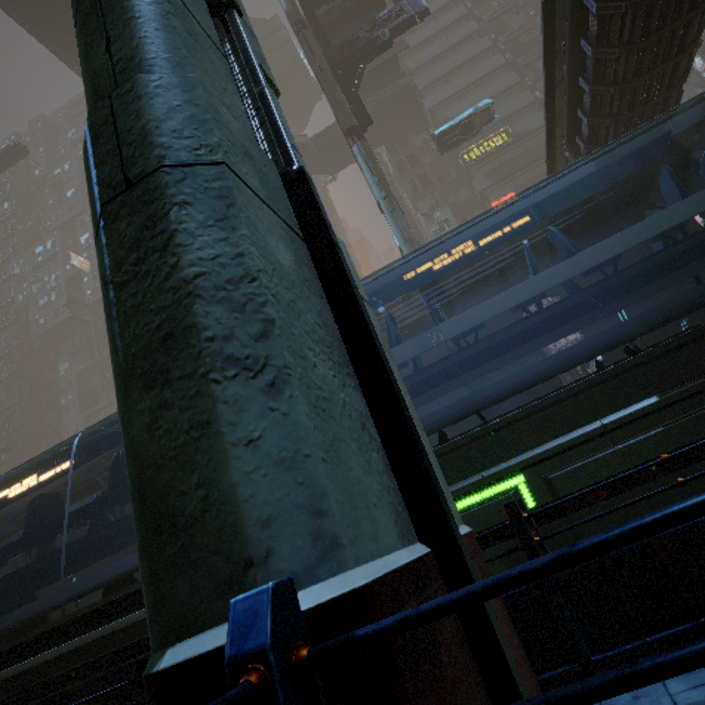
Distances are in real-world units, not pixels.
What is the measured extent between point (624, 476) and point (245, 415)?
3.05 meters

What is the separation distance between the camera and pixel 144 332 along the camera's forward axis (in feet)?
5.96

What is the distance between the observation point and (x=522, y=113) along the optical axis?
43827 millimetres

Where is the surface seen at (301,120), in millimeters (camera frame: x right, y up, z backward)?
(-7869, 36503, -72839)

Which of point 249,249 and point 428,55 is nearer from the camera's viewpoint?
point 249,249

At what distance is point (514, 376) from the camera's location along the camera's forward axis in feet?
17.8

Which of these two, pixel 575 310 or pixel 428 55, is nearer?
pixel 575 310

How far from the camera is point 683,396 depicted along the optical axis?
14.9 ft

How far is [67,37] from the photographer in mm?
34374

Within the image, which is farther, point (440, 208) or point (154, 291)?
point (440, 208)

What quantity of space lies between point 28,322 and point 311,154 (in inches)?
1905

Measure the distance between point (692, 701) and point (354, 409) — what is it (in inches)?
100

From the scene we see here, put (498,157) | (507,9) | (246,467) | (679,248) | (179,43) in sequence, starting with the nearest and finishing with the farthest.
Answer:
(246,467)
(179,43)
(679,248)
(498,157)
(507,9)

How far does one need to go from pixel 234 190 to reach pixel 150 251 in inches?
17.6

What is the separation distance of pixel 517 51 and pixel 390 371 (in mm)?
60596

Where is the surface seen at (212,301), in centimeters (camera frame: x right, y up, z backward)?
(-51, 19, -178)

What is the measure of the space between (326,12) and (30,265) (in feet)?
196

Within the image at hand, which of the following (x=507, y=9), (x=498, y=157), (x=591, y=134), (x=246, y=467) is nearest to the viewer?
(x=246, y=467)

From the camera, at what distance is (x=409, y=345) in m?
6.07

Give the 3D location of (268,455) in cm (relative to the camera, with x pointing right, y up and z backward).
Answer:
(-26, -32, -156)

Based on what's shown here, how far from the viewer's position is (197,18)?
321cm

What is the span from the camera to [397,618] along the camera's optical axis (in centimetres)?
87

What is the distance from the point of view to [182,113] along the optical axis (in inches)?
87.3
